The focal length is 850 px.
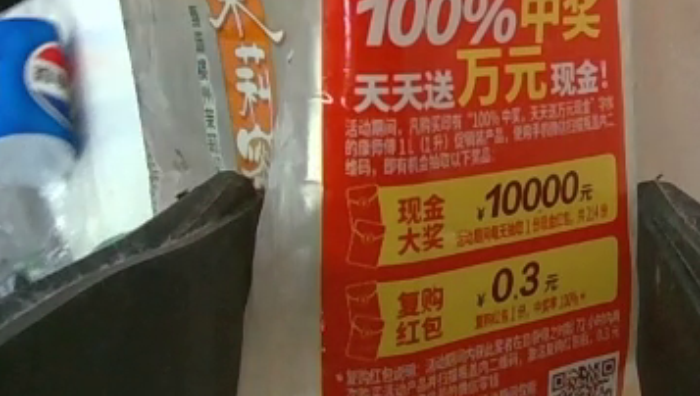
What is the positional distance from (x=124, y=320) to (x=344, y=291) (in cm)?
2.6

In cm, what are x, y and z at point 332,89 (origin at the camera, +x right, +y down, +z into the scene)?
(-0.2, -1.3, 10.3)

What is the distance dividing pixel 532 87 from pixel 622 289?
0.108 feet

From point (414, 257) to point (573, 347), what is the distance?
0.094ft

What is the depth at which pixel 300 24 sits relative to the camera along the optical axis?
0.11m

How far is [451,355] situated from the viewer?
11.1cm

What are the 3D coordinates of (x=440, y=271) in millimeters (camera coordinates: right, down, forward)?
(12, 9, 109)

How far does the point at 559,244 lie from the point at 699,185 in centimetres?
6.7

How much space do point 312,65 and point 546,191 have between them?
0.116ft

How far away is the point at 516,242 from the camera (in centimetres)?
11.2

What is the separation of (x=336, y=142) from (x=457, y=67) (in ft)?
0.06

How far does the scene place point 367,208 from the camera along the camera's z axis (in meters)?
0.10

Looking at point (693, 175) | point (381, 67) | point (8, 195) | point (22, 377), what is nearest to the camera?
point (22, 377)

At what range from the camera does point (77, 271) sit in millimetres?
103

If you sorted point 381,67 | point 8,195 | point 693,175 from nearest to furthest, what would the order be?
point 381,67 < point 693,175 < point 8,195

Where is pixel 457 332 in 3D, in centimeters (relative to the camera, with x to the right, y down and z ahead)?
(1.4, 1.7, 11.1)

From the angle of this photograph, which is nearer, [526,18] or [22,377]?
[22,377]

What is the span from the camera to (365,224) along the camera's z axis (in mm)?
105

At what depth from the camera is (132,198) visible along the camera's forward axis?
17.31 inches

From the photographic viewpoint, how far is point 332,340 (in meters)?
0.11

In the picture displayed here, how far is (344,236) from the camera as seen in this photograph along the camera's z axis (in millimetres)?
105

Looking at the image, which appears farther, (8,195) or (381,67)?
(8,195)
